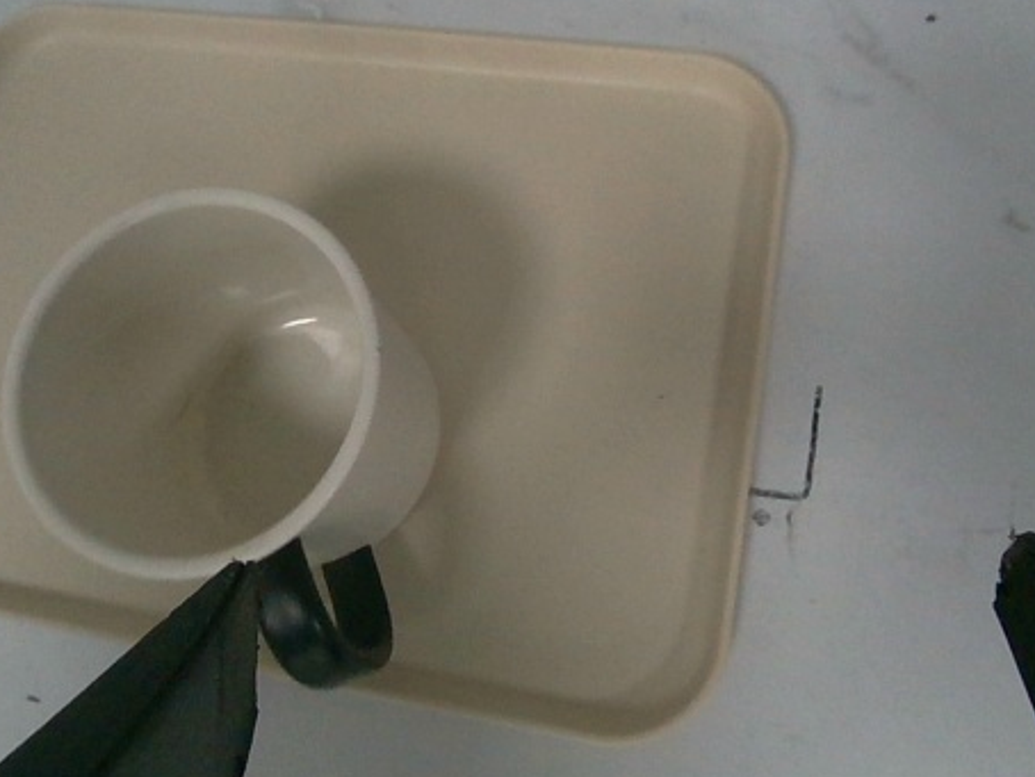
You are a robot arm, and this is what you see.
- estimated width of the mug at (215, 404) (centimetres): 11.9
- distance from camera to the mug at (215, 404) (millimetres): 303
